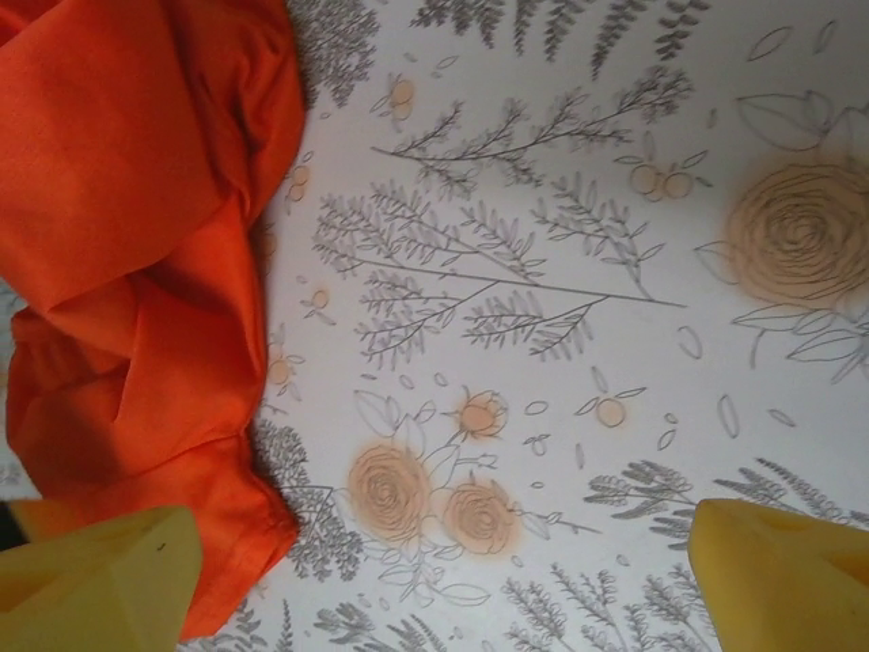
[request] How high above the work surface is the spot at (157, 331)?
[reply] 41 mm
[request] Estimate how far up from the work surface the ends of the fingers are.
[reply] 100 mm
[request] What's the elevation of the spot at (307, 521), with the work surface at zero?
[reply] 0 mm
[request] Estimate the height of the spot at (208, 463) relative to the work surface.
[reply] 18 mm
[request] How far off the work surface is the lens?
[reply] 182 mm
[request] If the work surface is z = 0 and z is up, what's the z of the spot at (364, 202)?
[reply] 0 mm
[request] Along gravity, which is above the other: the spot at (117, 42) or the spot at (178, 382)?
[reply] the spot at (117, 42)
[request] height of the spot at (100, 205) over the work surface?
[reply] 79 mm
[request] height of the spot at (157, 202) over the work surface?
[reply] 61 mm
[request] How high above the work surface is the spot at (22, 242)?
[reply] 94 mm
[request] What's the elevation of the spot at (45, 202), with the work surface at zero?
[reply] 92 mm
